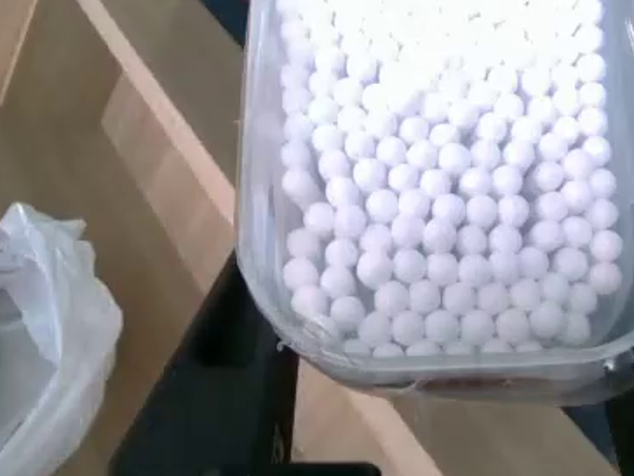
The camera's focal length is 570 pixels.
- Say the depth of the spot at pixel (74,342). (in metres)
- approximately 0.532 meters
- What's the depth of the spot at pixel (13,93) in this frame (metres)?
- approximately 0.877 meters
- Which is more close to camera, the spot at pixel (89,448) or the spot at pixel (44,95)?
- the spot at pixel (89,448)
- How far is the spot at pixel (72,292) from where the picture was taken (metres)?
- approximately 0.533 meters
- Range to the spot at pixel (13,354) (metres)?
- approximately 0.577 meters
